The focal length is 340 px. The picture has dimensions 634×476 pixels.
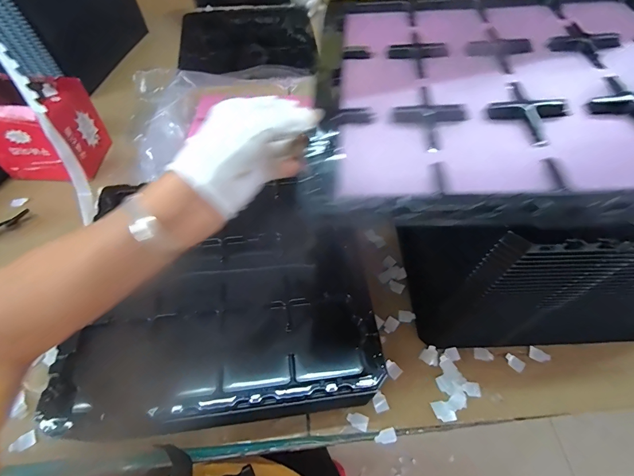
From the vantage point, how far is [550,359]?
46.8 cm

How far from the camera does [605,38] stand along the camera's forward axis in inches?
12.50

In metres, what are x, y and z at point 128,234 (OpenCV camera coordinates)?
(-0.142, -0.003, 0.252)

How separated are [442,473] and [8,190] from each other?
1229 millimetres

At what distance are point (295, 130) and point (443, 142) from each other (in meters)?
0.12

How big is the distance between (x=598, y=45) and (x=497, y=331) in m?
0.33

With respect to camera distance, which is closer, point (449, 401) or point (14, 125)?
point (449, 401)

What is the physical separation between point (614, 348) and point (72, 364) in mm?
694

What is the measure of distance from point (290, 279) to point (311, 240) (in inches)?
2.39

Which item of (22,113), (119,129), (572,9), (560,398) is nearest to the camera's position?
(572,9)

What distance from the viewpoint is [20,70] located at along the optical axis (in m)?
0.40

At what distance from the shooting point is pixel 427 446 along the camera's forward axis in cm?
98.2

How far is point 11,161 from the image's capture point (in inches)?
22.88

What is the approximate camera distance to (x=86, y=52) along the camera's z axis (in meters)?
0.87

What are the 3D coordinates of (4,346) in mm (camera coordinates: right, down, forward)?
(-217, 75, 233)

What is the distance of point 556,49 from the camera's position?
12.94 inches

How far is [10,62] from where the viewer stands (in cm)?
38.3

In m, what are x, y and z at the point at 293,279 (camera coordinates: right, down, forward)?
(-0.030, 0.052, 0.423)

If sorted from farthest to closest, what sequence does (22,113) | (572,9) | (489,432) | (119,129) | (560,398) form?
(489,432) → (119,129) → (22,113) → (560,398) → (572,9)

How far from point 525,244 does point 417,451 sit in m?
0.96

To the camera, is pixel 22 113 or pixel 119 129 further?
pixel 119 129

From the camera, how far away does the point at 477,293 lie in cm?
33.7

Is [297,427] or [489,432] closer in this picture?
[297,427]
